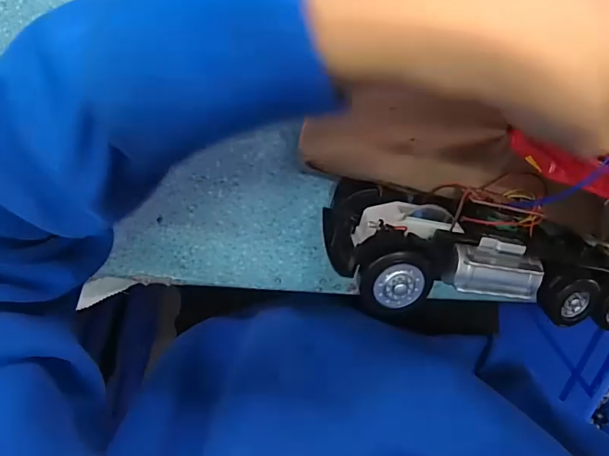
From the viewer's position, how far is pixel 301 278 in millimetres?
286

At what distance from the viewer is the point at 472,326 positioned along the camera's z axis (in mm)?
332

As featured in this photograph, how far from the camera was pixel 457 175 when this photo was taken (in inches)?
9.24

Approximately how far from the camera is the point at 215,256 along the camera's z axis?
27.4 cm

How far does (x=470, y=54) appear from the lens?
0.095 m
